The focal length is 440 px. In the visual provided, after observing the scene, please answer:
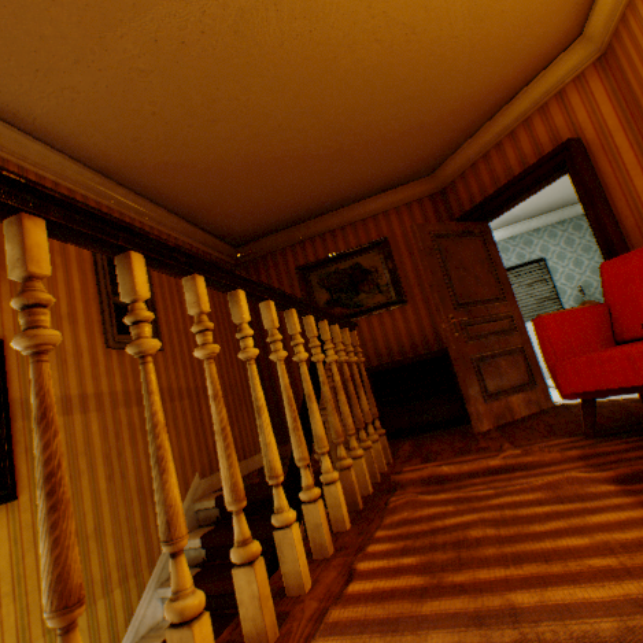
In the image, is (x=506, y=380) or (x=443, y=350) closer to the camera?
(x=506, y=380)

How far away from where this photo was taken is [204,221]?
5580mm

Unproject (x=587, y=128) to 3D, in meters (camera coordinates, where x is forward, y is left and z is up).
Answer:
(4.19, -2.45, 1.81)

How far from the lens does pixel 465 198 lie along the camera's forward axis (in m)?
5.67

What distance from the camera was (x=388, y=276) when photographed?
20.0ft

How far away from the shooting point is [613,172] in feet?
13.4

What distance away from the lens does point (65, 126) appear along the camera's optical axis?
3311mm

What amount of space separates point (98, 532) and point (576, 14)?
5.55 meters

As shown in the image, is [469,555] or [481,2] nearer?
[469,555]

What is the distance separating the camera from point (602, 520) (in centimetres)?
168

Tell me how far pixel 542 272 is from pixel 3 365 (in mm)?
9362

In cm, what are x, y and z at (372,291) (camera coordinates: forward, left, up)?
(616, -68, 43)

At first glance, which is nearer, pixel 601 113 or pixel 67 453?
pixel 67 453

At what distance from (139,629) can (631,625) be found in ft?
11.1

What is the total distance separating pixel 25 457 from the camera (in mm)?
2725

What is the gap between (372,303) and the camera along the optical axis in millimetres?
6151

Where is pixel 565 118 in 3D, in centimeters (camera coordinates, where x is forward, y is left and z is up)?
(436, -234, 198)

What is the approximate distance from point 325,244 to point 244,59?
3424 mm

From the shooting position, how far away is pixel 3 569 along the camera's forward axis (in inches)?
96.1

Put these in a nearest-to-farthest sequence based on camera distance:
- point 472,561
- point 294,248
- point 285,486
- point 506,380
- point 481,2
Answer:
point 472,561
point 285,486
point 481,2
point 506,380
point 294,248

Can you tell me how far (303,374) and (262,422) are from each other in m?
0.71

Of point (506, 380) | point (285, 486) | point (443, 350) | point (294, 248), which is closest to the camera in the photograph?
point (285, 486)

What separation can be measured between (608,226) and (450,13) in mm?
2294
